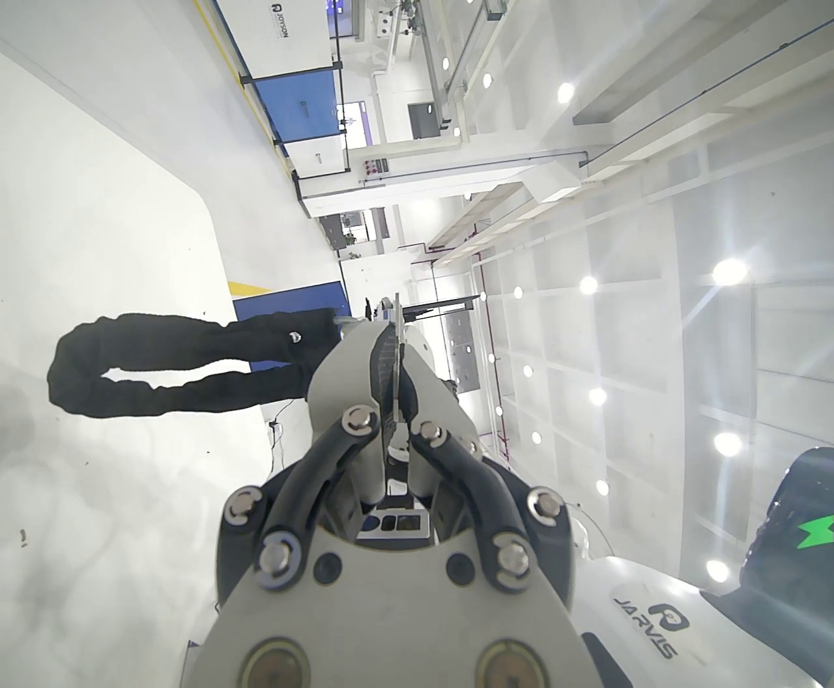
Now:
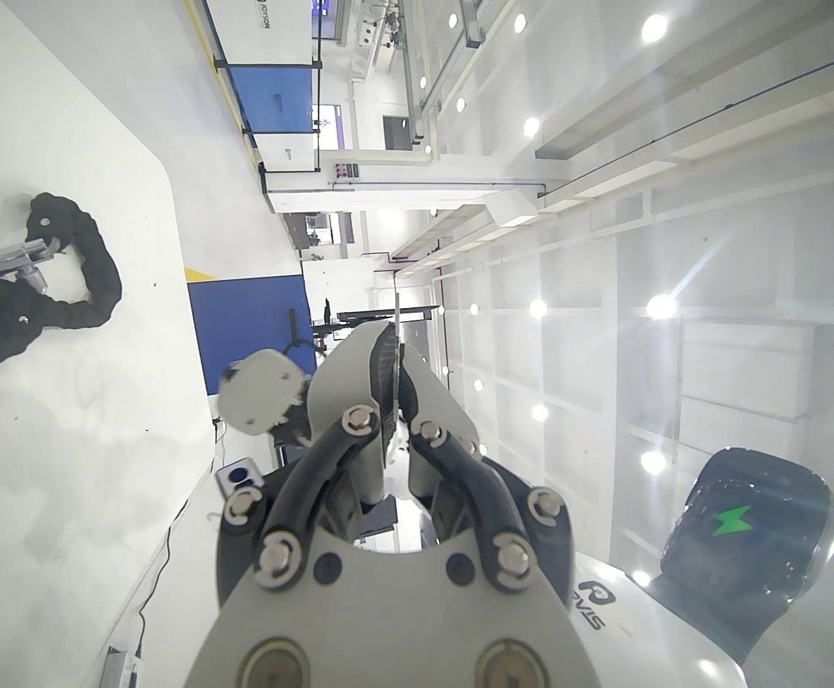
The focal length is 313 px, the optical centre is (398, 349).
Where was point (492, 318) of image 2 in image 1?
[539, 300]
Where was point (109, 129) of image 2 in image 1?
[144, 170]
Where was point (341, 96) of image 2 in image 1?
[364, 92]
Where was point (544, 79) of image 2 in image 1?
[575, 40]
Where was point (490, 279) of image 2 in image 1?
[533, 260]
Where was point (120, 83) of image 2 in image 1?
[154, 114]
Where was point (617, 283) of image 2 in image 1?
[677, 250]
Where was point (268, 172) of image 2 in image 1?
[301, 179]
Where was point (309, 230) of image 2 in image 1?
[344, 230]
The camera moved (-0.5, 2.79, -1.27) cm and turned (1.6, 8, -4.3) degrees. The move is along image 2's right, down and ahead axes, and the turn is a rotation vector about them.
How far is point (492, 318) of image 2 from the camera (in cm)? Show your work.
Match in image 1: (539, 300)
Lens distortion: small
Without the rotation = (539, 300) rotated by (-1.6, -8, 4.3) degrees = (492, 320)
Disparity in y = 320 - 318 = 2 px, too small to triangulate
Depth by eye: about 498.9 cm
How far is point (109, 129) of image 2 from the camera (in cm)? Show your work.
Match in image 1: (144, 170)
Lens distortion: too large to triangulate
Depth by eye: about 40.2 cm
